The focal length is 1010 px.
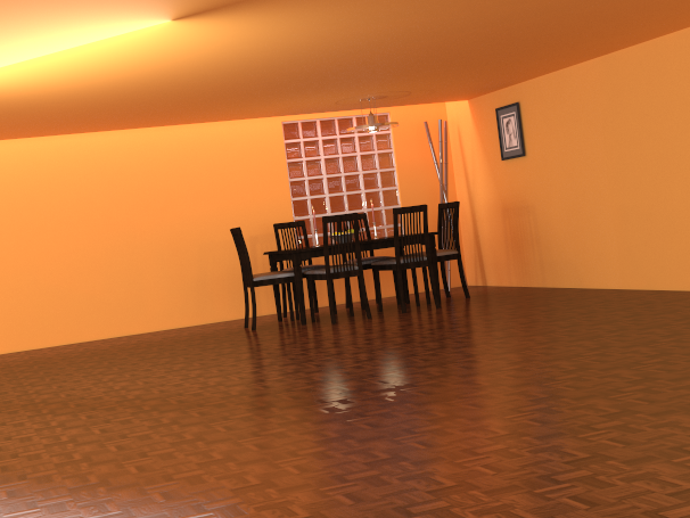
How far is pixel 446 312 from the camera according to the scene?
7407 mm

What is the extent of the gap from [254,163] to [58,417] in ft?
15.5

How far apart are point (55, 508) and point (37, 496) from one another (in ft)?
0.64

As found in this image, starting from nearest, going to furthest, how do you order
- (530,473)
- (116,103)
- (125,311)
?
(530,473), (116,103), (125,311)

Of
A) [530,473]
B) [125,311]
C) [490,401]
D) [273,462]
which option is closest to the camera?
[530,473]

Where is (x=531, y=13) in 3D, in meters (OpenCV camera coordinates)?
(0.98, -1.30, 5.41)

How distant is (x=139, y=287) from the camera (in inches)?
338

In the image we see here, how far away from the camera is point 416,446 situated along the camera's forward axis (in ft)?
10.6

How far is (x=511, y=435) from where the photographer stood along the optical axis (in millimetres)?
3254

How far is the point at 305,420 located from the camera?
386cm

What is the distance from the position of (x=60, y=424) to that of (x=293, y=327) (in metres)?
3.35

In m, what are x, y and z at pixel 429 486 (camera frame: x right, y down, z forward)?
(0.22, 0.61, 2.75)

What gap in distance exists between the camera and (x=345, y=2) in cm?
453

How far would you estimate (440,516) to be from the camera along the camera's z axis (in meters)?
2.47

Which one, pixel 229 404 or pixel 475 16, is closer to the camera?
pixel 229 404

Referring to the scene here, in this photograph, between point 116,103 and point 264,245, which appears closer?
point 116,103

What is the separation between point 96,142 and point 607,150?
414 centimetres

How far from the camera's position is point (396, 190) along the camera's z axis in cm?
954

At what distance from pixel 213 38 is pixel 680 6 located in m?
2.71

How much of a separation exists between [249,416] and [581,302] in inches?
141

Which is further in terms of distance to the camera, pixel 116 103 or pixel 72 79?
pixel 116 103

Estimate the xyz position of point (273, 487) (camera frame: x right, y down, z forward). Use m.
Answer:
(-0.21, 0.66, 2.90)

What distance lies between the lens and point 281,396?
14.7 feet
